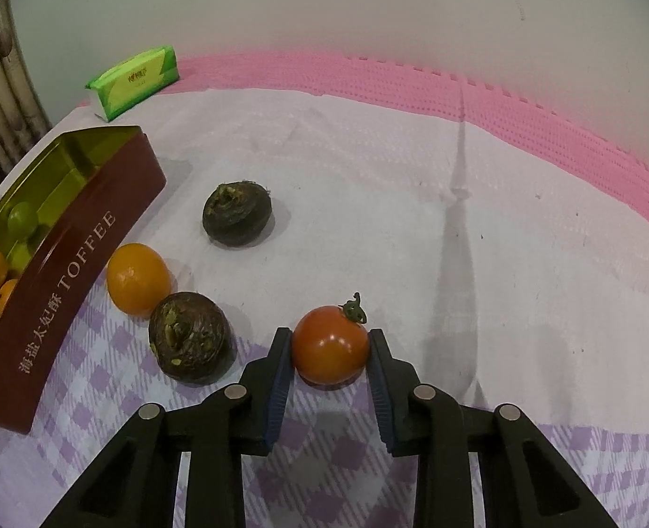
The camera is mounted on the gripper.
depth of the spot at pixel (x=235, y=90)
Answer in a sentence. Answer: The estimated depth of the spot at pixel (x=235, y=90) from the camera is 288 millimeters.
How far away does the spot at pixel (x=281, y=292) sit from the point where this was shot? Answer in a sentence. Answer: In camera coordinates, the spot at pixel (x=281, y=292) has a depth of 146 millimeters.
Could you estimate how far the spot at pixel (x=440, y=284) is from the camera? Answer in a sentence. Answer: The spot at pixel (x=440, y=284) appears at a camera distance of 144 millimeters.
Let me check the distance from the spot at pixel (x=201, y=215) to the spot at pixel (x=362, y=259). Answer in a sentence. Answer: The real-world distance between the spot at pixel (x=201, y=215) and the spot at pixel (x=362, y=259) is approximately 107 millimeters.
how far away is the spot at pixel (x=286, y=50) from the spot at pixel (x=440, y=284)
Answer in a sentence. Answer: The direct distance between the spot at pixel (x=440, y=284) and the spot at pixel (x=286, y=50) works out to 429 millimeters.
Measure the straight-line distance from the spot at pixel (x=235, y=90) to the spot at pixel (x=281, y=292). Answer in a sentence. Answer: Between the spot at pixel (x=235, y=90) and the spot at pixel (x=281, y=292), the distance is 274 millimeters.
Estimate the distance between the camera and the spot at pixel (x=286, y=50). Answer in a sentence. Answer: The spot at pixel (x=286, y=50) is at a depth of 364 millimeters.
